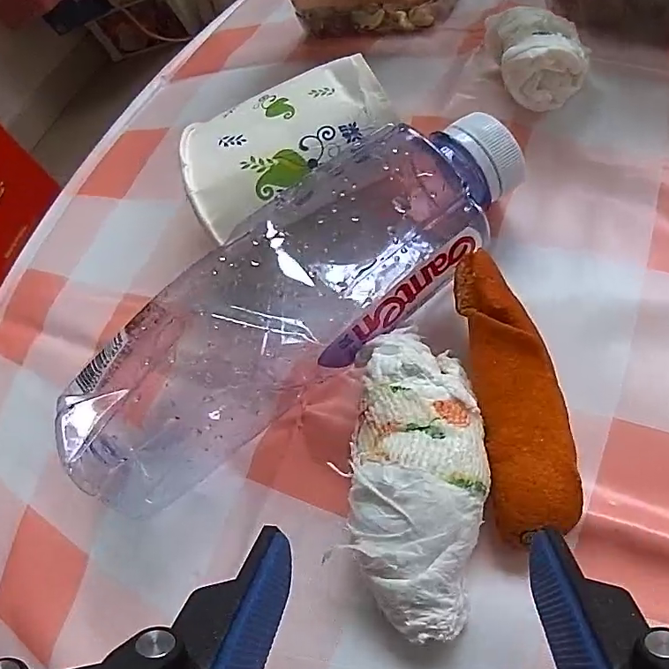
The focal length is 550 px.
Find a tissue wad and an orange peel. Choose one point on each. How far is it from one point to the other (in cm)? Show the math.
Tissue wad: pixel (417, 482), depth ≈ 13.4 cm
Orange peel: pixel (523, 402), depth ≈ 14.9 cm
Difference in the image plane ≈ 3.5 cm
Depth difference = 14.9 - 13.4 = 1.5 cm
Distance = √(difference in the image plane² + depth difference²) = √(3.5² + 1.5²) = 3.8 cm
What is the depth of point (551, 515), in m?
0.138
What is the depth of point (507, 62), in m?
0.181
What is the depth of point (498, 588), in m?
0.148
